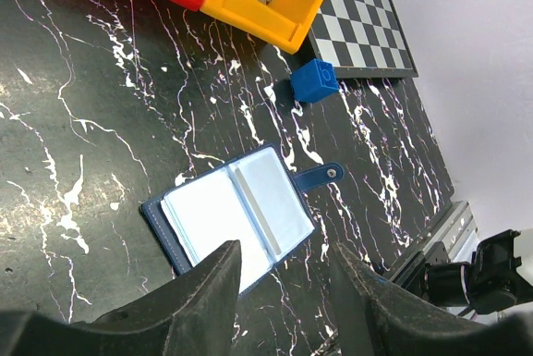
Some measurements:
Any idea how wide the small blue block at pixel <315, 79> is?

4.9 centimeters.

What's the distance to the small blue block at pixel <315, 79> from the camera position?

38.7 centimeters.

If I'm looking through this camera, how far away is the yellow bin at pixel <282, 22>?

35.6 centimeters.

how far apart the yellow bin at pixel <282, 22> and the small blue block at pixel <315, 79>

6.5 centimeters.

